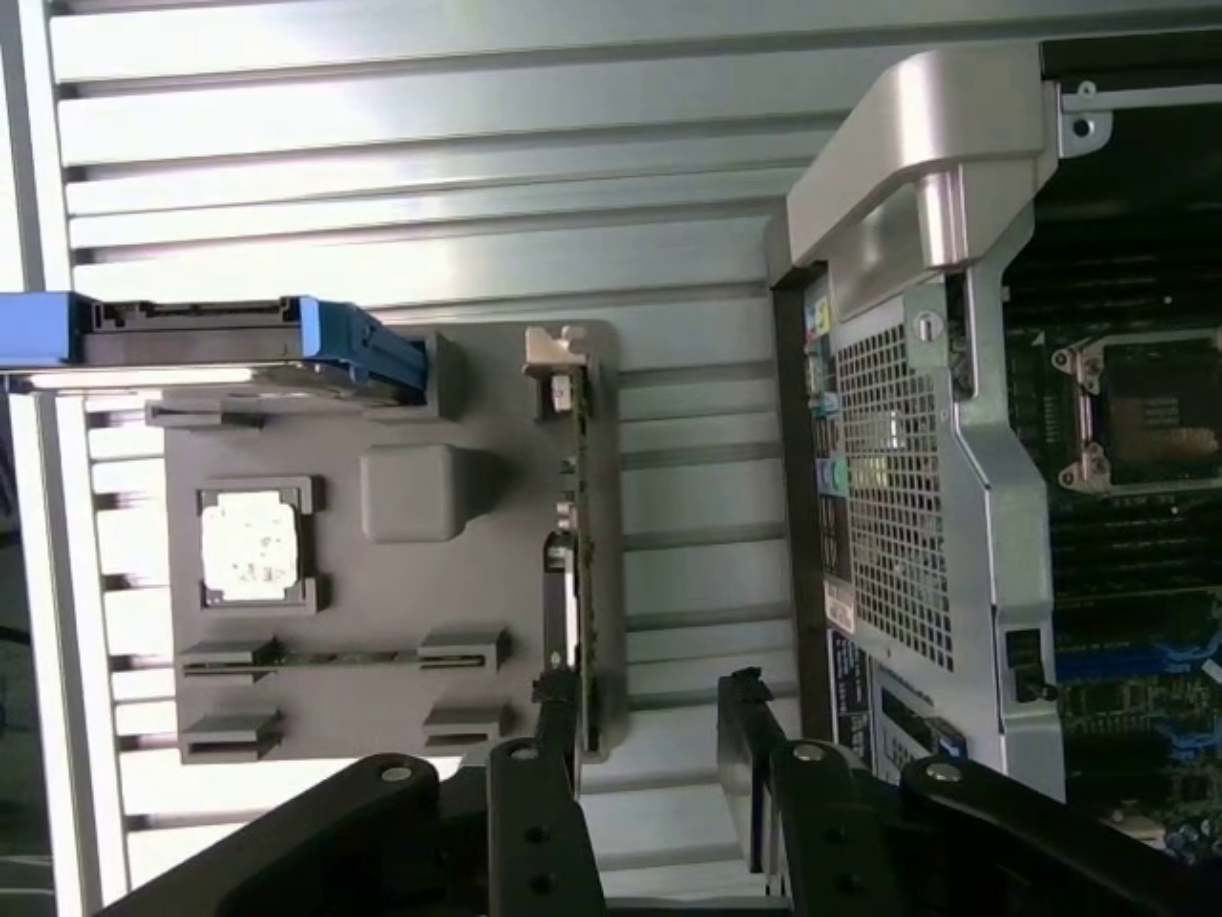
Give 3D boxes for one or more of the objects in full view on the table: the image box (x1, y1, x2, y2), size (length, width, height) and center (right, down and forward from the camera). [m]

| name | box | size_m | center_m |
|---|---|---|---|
| silver computer case | [768, 44, 1064, 797] | [0.247, 0.047, 0.166] | [0.110, 0.013, 0.284] |

